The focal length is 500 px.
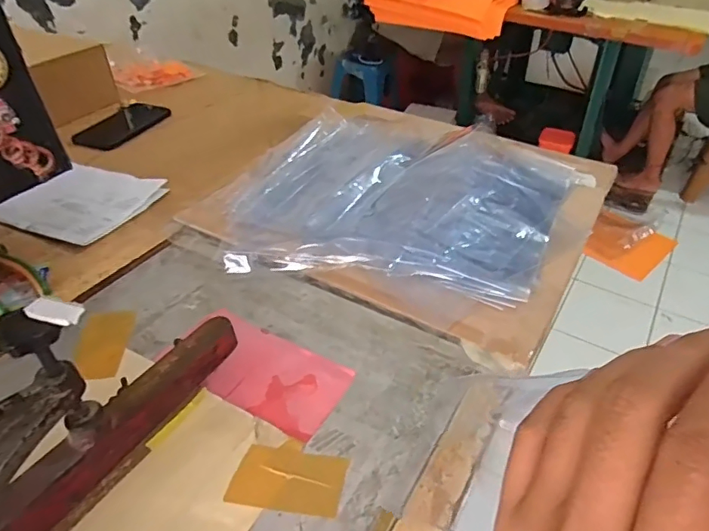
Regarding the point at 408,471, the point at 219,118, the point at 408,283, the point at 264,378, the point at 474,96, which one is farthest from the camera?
the point at 474,96

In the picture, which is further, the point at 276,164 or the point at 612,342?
the point at 612,342

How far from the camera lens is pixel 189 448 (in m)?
0.419

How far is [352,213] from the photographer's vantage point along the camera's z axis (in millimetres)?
642

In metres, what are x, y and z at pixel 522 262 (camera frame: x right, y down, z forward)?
(0.191, -0.004, 0.555)

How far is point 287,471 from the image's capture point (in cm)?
39.9

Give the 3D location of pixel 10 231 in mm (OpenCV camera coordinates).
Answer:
(-421, -42, 657)

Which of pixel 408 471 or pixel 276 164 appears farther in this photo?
pixel 276 164

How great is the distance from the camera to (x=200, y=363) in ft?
1.383

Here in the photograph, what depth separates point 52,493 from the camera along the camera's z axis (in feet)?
1.102

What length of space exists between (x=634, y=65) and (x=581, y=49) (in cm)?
28.7

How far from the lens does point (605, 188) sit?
2.424 feet

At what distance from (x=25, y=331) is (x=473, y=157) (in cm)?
57.6

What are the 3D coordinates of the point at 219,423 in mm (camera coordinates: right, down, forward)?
(-113, 133, 435)

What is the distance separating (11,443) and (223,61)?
2.108 metres

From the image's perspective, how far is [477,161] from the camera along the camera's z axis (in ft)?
2.300

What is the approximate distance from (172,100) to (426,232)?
2.107ft

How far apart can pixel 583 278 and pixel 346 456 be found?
68.16 inches

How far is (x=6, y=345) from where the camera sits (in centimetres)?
29.3

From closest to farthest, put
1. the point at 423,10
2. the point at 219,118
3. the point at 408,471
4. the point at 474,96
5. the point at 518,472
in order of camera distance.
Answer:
the point at 518,472 → the point at 408,471 → the point at 219,118 → the point at 423,10 → the point at 474,96

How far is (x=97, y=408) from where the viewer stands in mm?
358

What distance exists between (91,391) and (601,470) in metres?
0.430

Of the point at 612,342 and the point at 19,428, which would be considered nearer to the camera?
the point at 19,428
